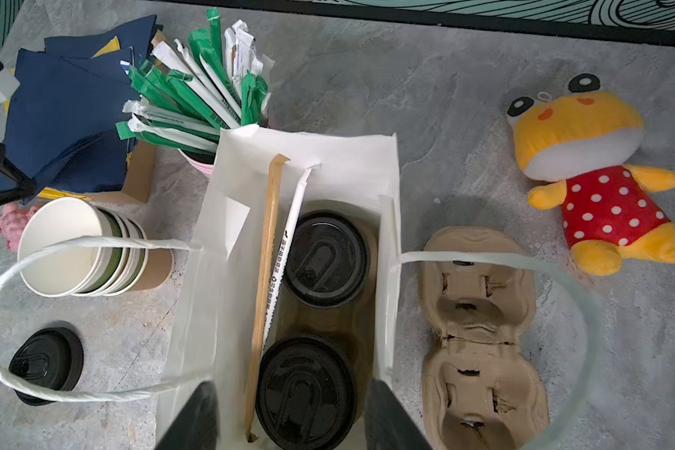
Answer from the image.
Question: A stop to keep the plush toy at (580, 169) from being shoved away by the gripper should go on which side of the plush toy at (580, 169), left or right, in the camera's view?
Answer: Right.

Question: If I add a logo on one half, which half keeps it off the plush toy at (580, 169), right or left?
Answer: Left.

